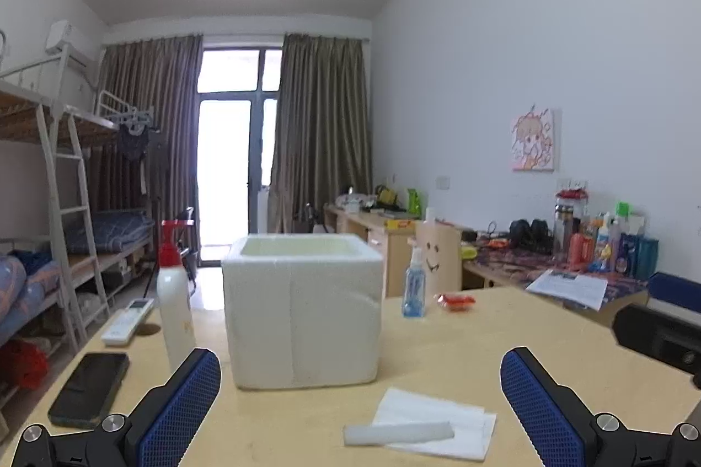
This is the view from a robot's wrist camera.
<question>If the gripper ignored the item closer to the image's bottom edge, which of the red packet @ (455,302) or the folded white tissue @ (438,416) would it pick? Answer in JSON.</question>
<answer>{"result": "the red packet"}</answer>
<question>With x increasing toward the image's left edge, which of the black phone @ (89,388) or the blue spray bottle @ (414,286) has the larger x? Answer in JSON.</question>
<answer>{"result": "the black phone"}</answer>
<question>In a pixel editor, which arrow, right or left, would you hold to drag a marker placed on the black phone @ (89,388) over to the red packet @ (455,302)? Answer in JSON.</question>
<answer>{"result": "right"}</answer>
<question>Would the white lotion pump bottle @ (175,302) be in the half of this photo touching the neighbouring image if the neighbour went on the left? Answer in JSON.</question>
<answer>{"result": "yes"}</answer>
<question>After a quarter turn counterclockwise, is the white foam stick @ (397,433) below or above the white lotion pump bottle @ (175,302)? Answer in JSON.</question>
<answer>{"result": "above"}</answer>
